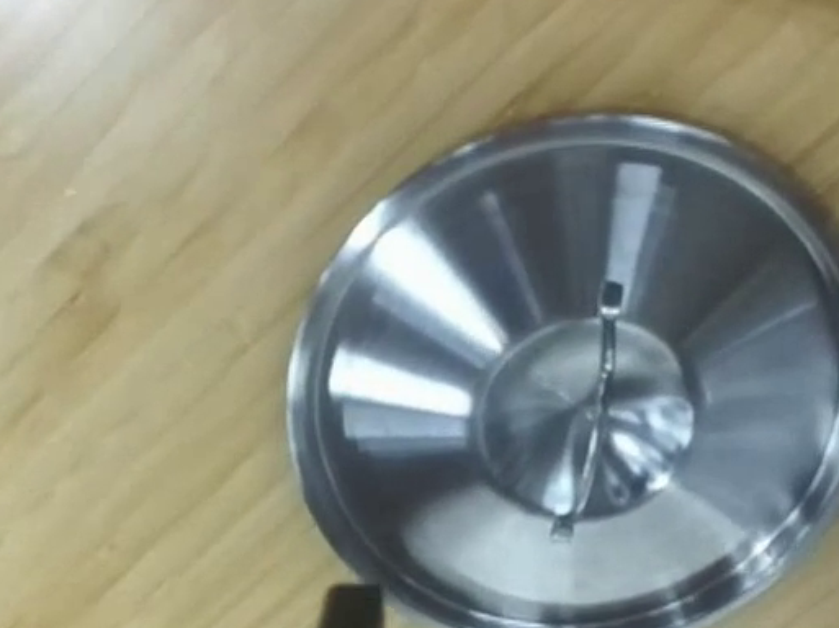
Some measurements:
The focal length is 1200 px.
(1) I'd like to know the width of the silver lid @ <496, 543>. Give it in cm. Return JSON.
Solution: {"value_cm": 11.7}
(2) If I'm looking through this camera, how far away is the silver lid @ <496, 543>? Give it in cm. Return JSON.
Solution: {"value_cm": 25.7}
